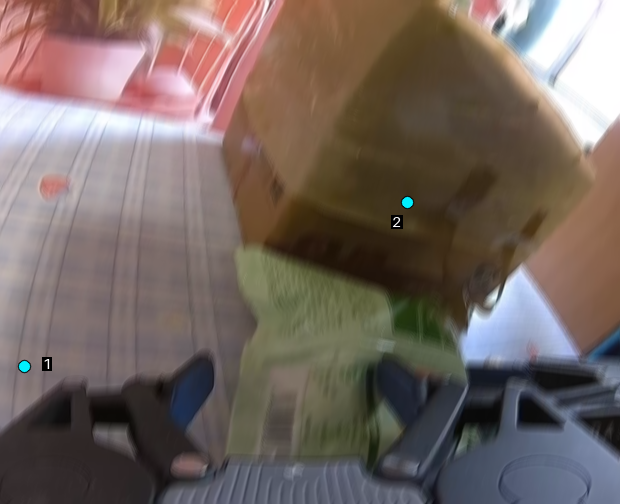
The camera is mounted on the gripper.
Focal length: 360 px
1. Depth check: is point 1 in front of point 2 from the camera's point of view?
yes
